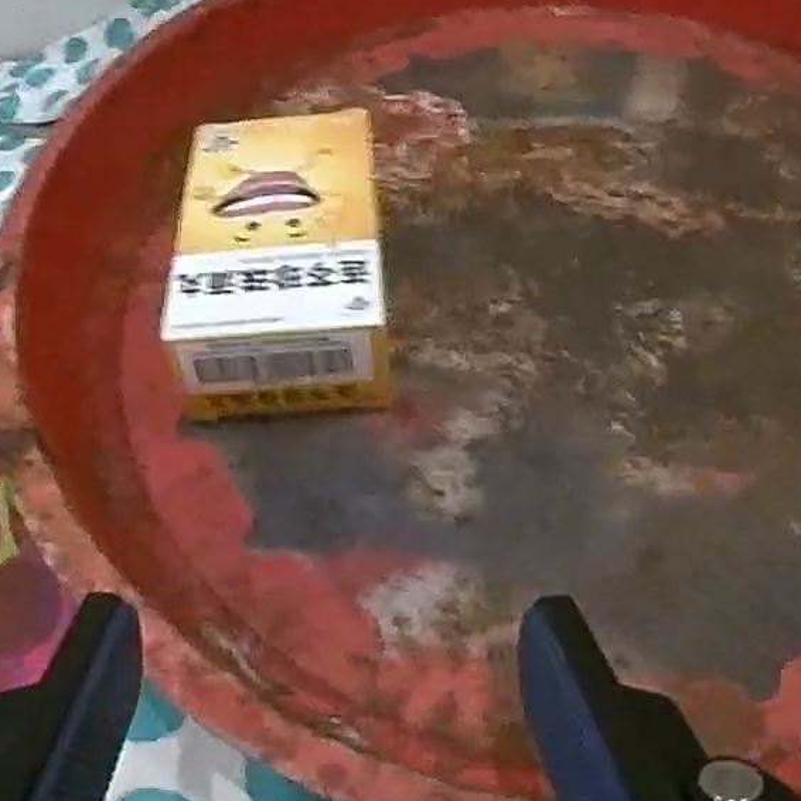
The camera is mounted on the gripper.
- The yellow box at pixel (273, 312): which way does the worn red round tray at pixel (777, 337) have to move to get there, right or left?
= left
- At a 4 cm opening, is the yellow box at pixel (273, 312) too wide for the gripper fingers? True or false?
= true
